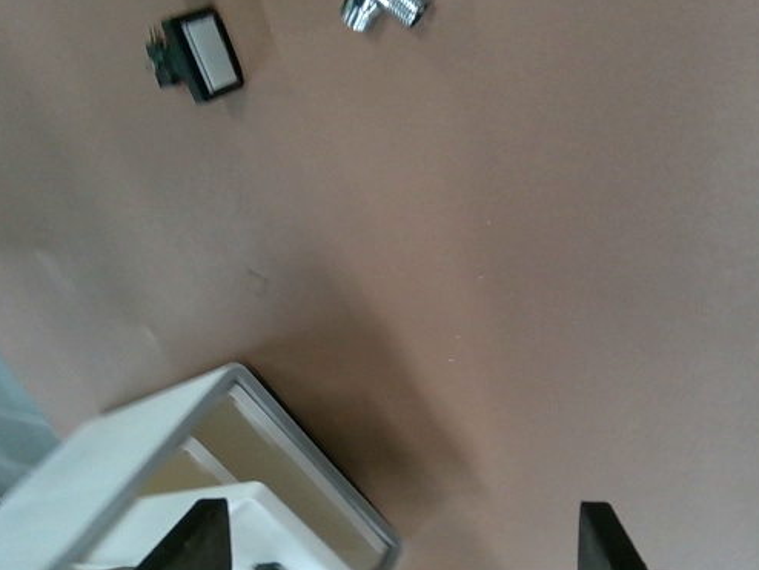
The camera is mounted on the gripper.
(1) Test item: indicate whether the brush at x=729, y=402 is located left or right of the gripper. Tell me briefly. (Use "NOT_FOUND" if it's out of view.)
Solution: NOT_FOUND
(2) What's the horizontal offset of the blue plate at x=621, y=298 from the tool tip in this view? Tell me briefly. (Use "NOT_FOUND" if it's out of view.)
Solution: NOT_FOUND
